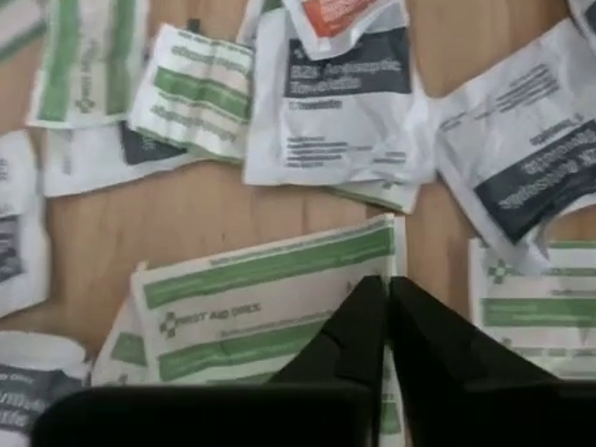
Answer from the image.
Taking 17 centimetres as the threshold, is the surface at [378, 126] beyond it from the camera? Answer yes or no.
no

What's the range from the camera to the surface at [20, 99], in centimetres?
14.8

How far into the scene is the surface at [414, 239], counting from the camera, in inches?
4.3

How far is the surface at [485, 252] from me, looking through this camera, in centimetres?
10.2

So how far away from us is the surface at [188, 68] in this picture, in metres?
0.130

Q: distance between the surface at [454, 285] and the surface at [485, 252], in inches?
0.5

